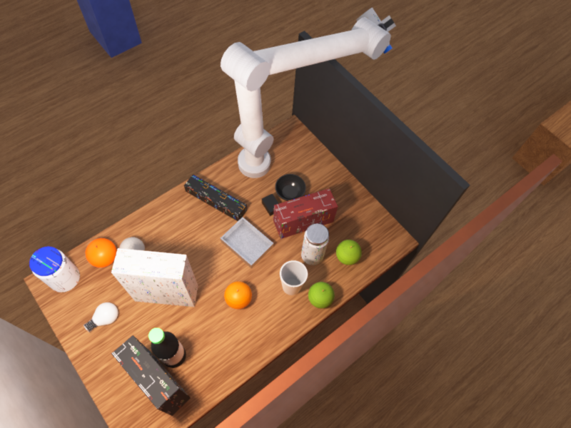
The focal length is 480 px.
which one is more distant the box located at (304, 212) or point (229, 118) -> Point (229, 118).
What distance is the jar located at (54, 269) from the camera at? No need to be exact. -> Approximately 1.2 m.
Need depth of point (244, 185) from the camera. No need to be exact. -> Approximately 1.5 m.
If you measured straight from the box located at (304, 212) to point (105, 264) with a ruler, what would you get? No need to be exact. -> Approximately 0.5 m.
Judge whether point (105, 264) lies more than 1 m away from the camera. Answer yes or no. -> Yes.
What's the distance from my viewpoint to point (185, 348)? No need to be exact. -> Approximately 1.2 m.
